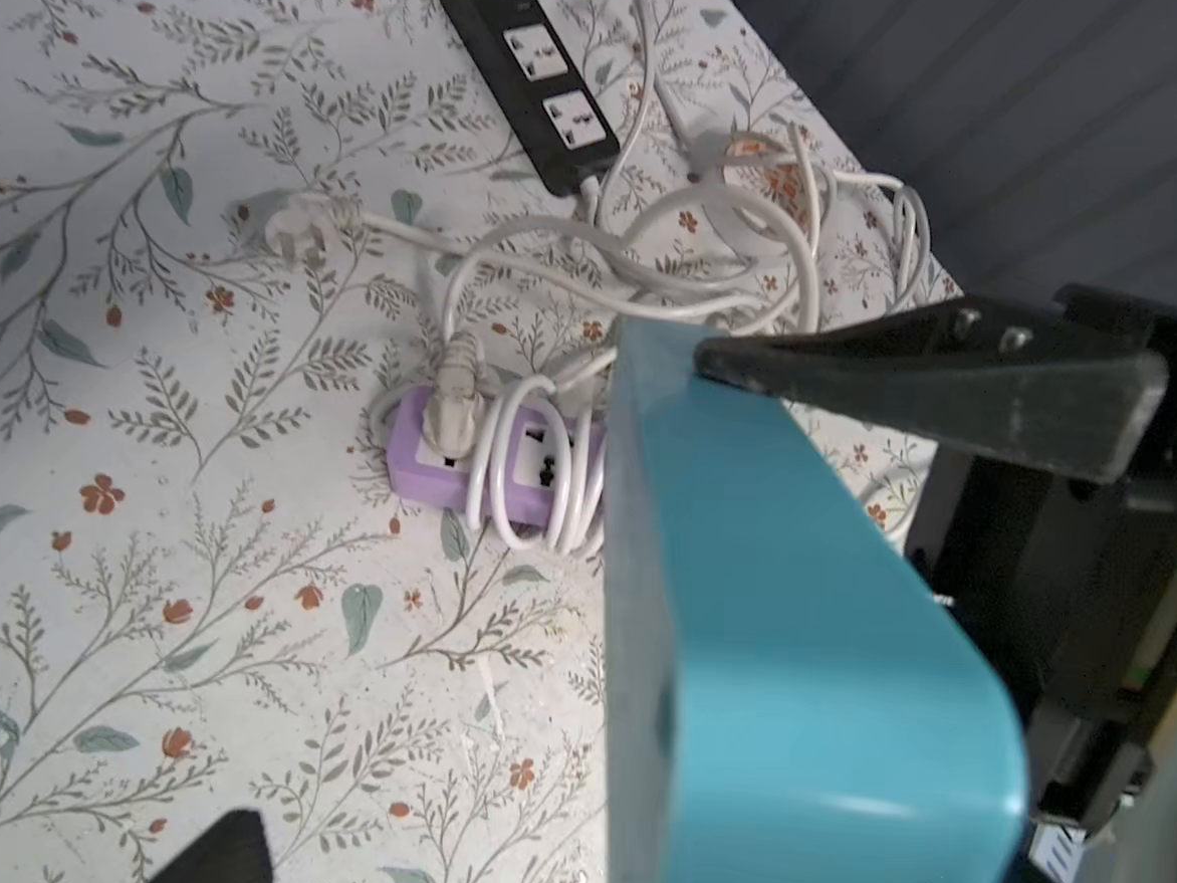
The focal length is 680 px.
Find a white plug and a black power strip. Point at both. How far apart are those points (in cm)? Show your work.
White plug: pixel (295, 227), depth ≈ 35.2 cm
Black power strip: pixel (548, 86), depth ≈ 44.3 cm
Gap across the image ≈ 17.1 cm
Depth gap = 44.3 - 35.2 = 9.1 cm
Total distance = √(gap across the image² + depth gap²) = √(17.1² + 9.1²) = 19.4 cm
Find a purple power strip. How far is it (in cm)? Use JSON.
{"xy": [436, 473], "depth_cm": 33.7}
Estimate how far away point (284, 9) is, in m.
0.41
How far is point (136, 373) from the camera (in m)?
0.33
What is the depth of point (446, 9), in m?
0.46
